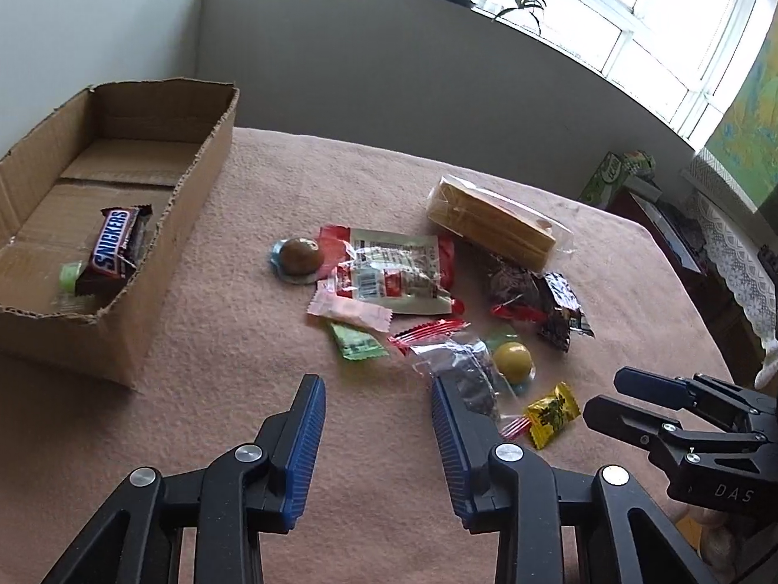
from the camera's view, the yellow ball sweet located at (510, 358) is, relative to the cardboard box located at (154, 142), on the right.
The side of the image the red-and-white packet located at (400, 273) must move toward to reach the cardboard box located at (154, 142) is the left.
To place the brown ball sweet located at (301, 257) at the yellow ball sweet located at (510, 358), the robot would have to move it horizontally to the right in the image.
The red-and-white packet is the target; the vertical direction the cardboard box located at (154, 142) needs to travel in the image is down.
